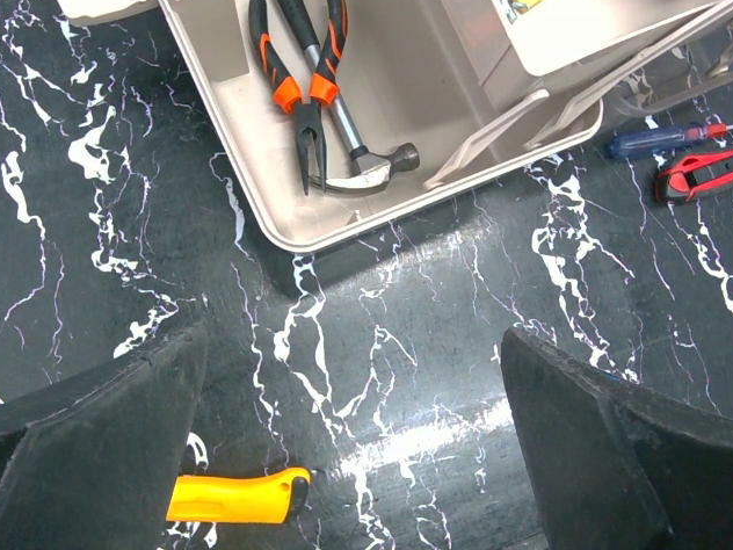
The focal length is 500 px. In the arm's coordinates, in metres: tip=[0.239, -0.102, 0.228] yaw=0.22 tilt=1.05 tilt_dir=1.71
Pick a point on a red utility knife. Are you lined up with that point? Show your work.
Red utility knife: pixel (702, 173)
Where the gripper would land if lowered straight down: (311, 350)
Gap right in the image ≈ 0.315 m
Gap up in the image ≈ 0.145 m
Image right, in the arm's axes = (cos(yaw), sin(yaw)) = (cos(0.22), sin(0.22)) = (0.976, 0.218)
Image up, in the arm's axes = (-sin(yaw), cos(yaw)) = (-0.218, 0.976)
Move = gap right × image right + gap up × image up = 0.315 × (0.976, 0.218) + 0.145 × (-0.218, 0.976) = (0.276, 0.210) m
Goal = tip + move = (0.239, -0.102) + (0.276, 0.210) = (0.515, 0.108) m
Length of the move = √(0.276² + 0.210²) = 0.347 m
Lined up (within 0.02 m)? 0.347 ≥ 0.02, so no
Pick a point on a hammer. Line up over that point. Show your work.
Hammer: pixel (374, 166)
Where the gripper would land if lowered straight down: (311, 350)
Gap right in the image ≈ 0.041 m
Gap up in the image ≈ 0.131 m
Image right, in the arm's axes = (cos(yaw), sin(yaw)) = (cos(0.22), sin(0.22)) = (0.976, 0.218)
Image up, in the arm's axes = (-sin(yaw), cos(yaw)) = (-0.218, 0.976)
Move = gap right × image right + gap up × image up = 0.041 × (0.976, 0.218) + 0.131 × (-0.218, 0.976) = (0.011, 0.137) m
Goal = tip + move = (0.239, -0.102) + (0.011, 0.137) = (0.250, 0.035) m
Length of the move = √(0.011² + 0.137²) = 0.137 m
Lined up already (within 0.02 m)? 0.137 ≥ 0.02, so no
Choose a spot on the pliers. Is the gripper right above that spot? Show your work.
Pliers: pixel (288, 98)
Where the gripper would land if lowered straight down: (311, 350)
Gap right in the image ≈ -0.022 m
Gap up in the image ≈ 0.175 m
Image right, in the arm's axes = (cos(yaw), sin(yaw)) = (cos(0.22), sin(0.22)) = (0.976, 0.218)
Image up, in the arm's axes = (-sin(yaw), cos(yaw)) = (-0.218, 0.976)
Move = gap right × image right + gap up × image up = -0.022 × (0.976, 0.218) + 0.175 × (-0.218, 0.976) = (-0.060, 0.166) m
Goal = tip + move = (0.239, -0.102) + (-0.060, 0.166) = (0.179, 0.064) m
Length of the move = √((-0.060)² + 0.166²) = 0.177 m
Lined up (within 0.02 m)? 0.177 ≥ 0.02, so no
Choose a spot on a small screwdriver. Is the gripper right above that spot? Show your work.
Small screwdriver: pixel (633, 144)
Where the gripper would land if lowered straight down: (311, 350)
Gap right in the image ≈ 0.257 m
Gap up in the image ≈ 0.167 m
Image right, in the arm's axes = (cos(yaw), sin(yaw)) = (cos(0.22), sin(0.22)) = (0.976, 0.218)
Image up, in the arm's axes = (-sin(yaw), cos(yaw)) = (-0.218, 0.976)
Move = gap right × image right + gap up × image up = 0.257 × (0.976, 0.218) + 0.167 × (-0.218, 0.976) = (0.214, 0.219) m
Goal = tip + move = (0.239, -0.102) + (0.214, 0.219) = (0.453, 0.117) m
Length of the move = √(0.214² + 0.219²) = 0.306 m
Lined up (within 0.02 m)? 0.306 ≥ 0.02, so no
